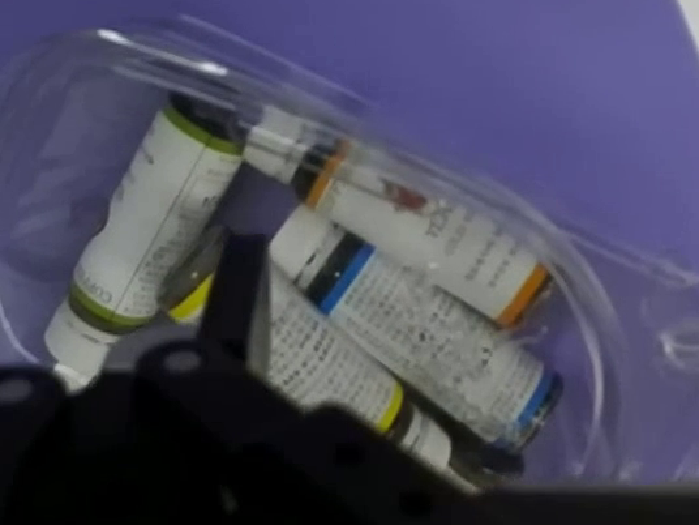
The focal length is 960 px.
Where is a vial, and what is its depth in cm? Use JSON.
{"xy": [431, 338], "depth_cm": 23.1}
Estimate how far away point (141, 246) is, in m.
0.240
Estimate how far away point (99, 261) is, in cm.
24.3
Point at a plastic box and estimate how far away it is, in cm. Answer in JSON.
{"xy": [651, 341], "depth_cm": 17.6}
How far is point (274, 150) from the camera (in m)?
0.228
